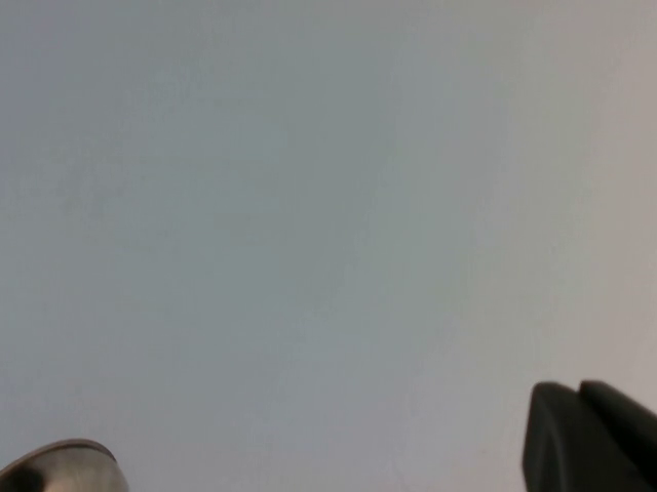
Now find how far the spot at (48, 59) is from the spot at (269, 324). I need it in centimeters. Number only.
26.4
In this picture, how far from the camera is the spot at (269, 324)? I need it in centimeters. Number only.
52.7
Tell me the distance between the camera and the spot at (366, 436). I need it in centimeters. Number only.
55.7
From where this photo was taken, how far away is the spot at (604, 270)? I need it in centimeters. Number only.
54.4
Estimate the camera's range to the spot at (304, 216). I need it in centimeters. Number only.
51.0
Does the spot at (562, 245) fall at a range of less than 100 cm from the camera?
yes
Based on this photo, what's the distance between the spot at (523, 210) and the spot at (366, 436)? I need it in centimeters. Number only.
23.9
